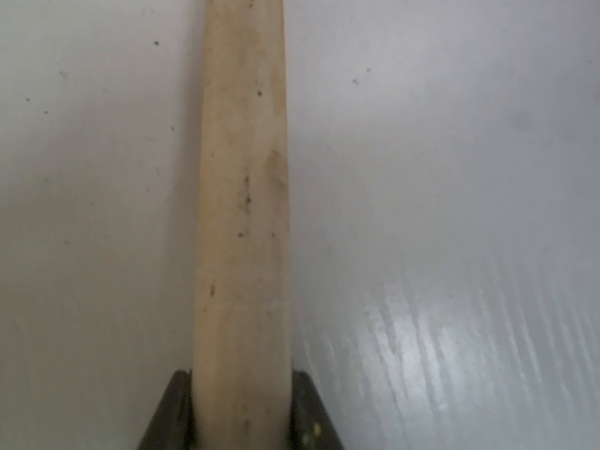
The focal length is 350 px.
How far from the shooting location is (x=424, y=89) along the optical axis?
0.343ft

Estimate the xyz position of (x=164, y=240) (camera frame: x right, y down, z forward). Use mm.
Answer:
(-40, 4, 96)

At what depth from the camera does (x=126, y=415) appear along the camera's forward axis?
0.097 m

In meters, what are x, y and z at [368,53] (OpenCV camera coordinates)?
(0.019, -0.047, 0.102)

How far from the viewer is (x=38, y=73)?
0.089m

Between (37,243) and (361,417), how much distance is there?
0.104m

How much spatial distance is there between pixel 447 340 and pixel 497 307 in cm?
1.6

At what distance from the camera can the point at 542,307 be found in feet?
0.361

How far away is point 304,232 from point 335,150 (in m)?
0.024

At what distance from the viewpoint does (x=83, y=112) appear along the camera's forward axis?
0.092 metres

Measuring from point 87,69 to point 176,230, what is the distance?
5.3 cm

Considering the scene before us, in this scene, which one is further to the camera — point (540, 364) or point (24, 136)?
point (540, 364)

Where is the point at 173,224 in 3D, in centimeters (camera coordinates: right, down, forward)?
(-3.7, 0.0, 9.7)

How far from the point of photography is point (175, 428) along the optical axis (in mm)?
69

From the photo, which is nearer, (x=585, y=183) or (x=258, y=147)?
(x=258, y=147)

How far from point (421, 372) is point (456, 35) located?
0.091 meters

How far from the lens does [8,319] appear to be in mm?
91

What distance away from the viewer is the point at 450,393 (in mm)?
108

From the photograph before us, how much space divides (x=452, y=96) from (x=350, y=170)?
3.5 cm

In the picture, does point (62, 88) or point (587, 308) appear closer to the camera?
point (62, 88)

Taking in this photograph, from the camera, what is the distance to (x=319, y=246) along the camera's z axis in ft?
0.335
